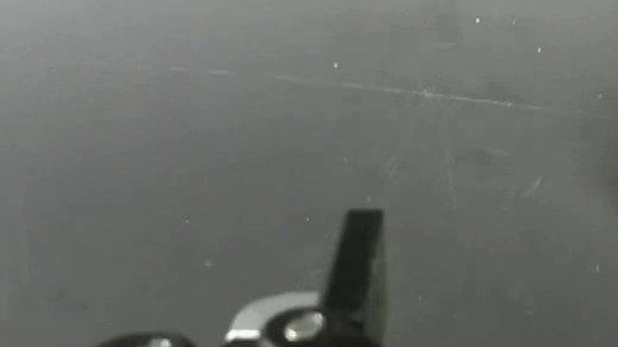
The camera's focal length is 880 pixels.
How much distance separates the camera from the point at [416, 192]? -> 38.3 centimetres
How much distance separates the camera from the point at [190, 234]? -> 41.8 centimetres
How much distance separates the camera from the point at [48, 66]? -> 42.6 centimetres
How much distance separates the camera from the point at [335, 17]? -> 38.3 centimetres
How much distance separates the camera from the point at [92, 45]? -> 41.9 centimetres
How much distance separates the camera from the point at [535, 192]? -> 36.8 centimetres
